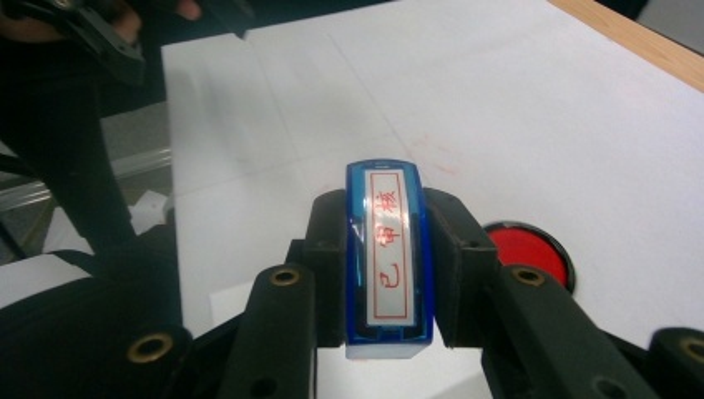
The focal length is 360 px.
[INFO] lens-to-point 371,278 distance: 85mm
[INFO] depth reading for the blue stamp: 86mm
